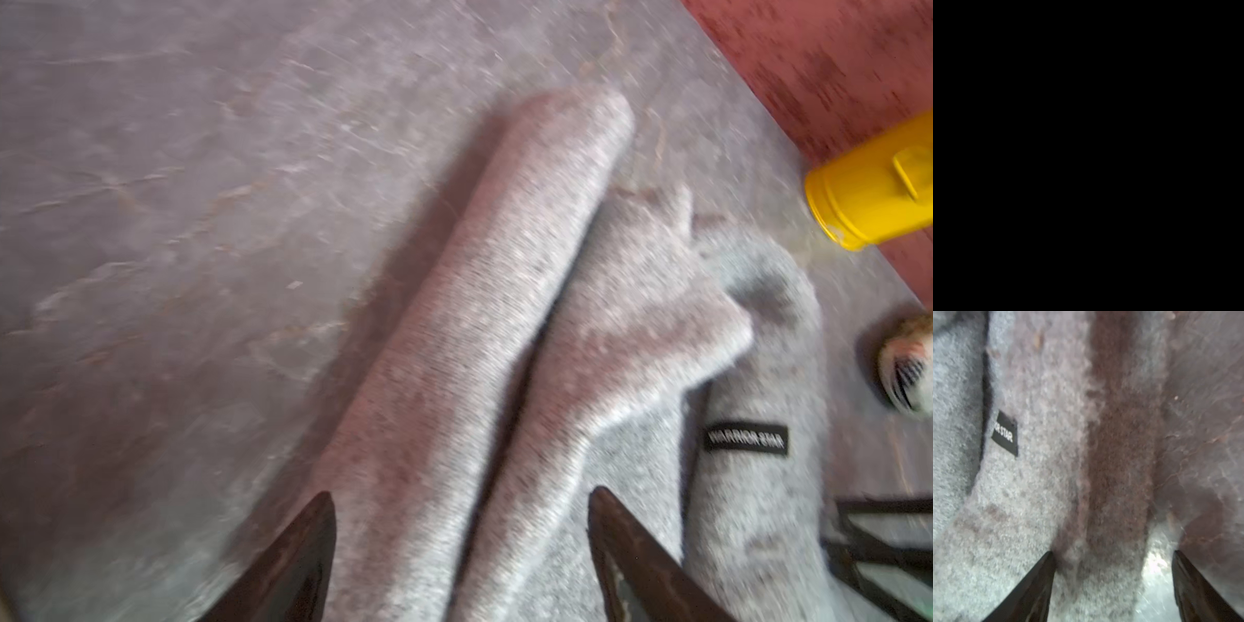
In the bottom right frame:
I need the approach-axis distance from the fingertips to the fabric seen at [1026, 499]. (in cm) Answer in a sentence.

That'd be 1.2 cm.

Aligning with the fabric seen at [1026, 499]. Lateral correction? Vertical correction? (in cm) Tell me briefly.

Approximately 4.6 cm to the left and 3.0 cm up.

